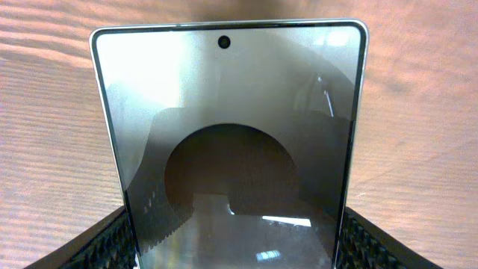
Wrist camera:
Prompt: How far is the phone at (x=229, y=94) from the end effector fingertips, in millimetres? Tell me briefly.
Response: About 52 mm straight-line.

